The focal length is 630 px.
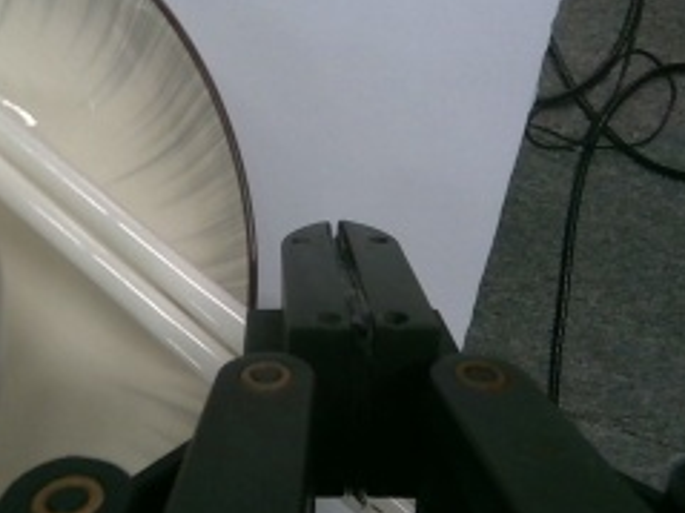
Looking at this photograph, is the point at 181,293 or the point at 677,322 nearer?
the point at 181,293

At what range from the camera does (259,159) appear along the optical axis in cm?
15.3

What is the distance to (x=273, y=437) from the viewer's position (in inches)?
2.43

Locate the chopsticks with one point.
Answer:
(32,190)

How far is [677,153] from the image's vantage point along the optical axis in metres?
0.947

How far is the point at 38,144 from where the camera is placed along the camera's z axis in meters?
0.133

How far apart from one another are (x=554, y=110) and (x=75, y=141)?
88.2cm

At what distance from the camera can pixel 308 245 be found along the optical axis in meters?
0.109

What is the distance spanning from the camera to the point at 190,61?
12.2 cm

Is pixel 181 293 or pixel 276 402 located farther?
pixel 181 293

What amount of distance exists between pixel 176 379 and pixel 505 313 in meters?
0.786

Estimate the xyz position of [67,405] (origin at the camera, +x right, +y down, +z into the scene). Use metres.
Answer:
(-0.058, 0.032, 0.127)

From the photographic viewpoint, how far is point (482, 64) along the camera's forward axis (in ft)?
0.548

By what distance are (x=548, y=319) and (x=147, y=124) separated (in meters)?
0.821

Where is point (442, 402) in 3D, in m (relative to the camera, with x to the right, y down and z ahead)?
(0.011, 0.016, 0.070)

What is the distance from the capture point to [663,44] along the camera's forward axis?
3.169 feet

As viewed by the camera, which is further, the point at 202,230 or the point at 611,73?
the point at 611,73

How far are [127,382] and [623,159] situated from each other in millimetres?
931
